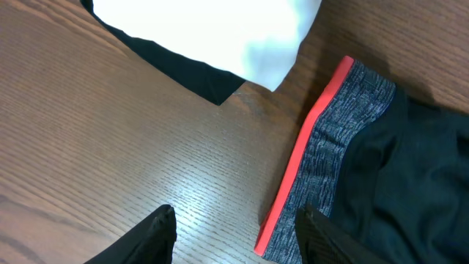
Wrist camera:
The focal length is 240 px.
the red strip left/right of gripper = Right.
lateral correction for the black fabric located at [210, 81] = Left.
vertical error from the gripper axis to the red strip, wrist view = 2.6 cm up.
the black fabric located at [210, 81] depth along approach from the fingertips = 15.5 cm.
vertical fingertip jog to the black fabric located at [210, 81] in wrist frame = 1.5 cm up.
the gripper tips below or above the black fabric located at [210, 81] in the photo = Below.
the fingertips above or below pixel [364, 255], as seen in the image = Above.
